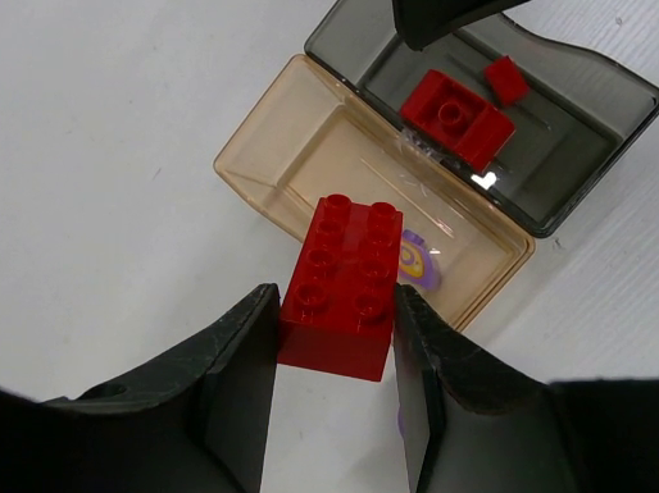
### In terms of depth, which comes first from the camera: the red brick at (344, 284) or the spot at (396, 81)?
red brick at (344, 284)

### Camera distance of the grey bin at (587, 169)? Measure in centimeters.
26.5

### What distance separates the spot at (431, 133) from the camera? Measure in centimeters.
27.4

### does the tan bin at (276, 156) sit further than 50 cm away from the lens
No

